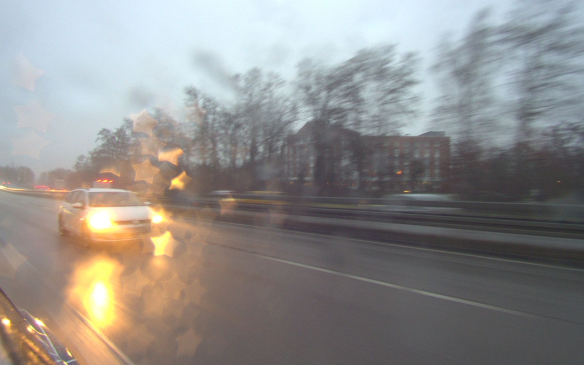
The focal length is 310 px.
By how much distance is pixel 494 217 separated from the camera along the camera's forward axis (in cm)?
795

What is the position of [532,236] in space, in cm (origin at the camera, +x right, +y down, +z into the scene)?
(579, 128, 748)

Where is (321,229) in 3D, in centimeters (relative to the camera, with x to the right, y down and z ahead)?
(104, 162, 1094)

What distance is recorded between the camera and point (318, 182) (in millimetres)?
45253

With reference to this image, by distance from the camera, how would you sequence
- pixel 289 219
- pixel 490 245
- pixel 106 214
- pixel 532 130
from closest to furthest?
pixel 490 245, pixel 106 214, pixel 289 219, pixel 532 130

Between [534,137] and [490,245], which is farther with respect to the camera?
[534,137]

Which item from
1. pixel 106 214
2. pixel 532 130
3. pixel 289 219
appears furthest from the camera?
pixel 532 130

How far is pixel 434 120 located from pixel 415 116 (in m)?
2.09

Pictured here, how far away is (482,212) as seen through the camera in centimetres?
808

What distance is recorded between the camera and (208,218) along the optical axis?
15174 mm

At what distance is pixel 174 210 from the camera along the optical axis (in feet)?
59.8

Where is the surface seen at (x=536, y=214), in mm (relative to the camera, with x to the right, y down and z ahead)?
(5847, 741, 7434)

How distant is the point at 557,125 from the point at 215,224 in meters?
29.5

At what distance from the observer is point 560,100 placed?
24.0m

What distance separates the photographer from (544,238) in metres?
7.25

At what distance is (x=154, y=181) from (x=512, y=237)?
6782 cm

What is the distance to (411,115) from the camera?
32765mm

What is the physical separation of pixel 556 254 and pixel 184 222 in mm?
12433

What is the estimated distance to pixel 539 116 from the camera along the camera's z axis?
91.6 ft

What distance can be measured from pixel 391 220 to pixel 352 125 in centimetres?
2708

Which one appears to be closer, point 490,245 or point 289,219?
point 490,245

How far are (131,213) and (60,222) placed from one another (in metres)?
1.89

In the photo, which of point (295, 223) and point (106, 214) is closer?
point (106, 214)
